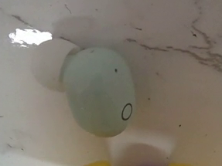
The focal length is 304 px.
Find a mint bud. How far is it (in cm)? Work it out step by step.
Position in the image: (98, 91)
Opposite edges: (88, 47), (110, 136)
Size in the image = sqrt((110 - 88)^2 + (136 - 47)^2) = 92 px
Actual size ≈ 2.1 cm
Distance = focal length * actual size / size in the image = 304 * 2.1 / 92 = 6.9 cm
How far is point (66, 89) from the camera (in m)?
0.07
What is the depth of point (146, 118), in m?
0.08
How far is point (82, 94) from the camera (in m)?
0.06
